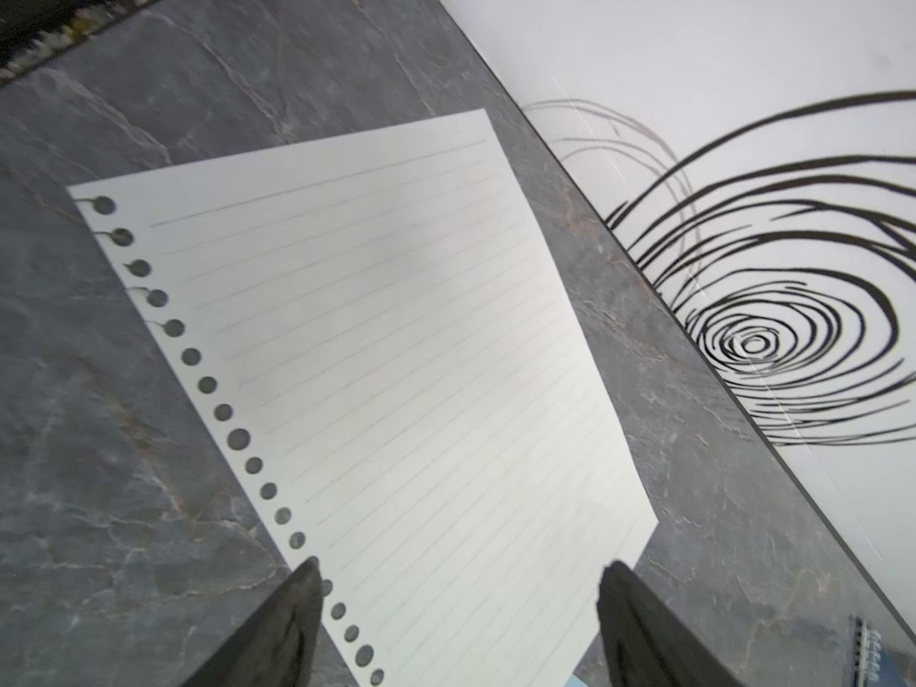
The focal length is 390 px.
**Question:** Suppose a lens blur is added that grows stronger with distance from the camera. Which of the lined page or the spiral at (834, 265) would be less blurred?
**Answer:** the lined page

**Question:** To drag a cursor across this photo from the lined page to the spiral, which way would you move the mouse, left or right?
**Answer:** right

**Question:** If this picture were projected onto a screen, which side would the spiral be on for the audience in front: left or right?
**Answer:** right

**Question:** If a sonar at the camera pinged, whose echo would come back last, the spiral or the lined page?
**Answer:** the spiral

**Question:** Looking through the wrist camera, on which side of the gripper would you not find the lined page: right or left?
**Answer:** right

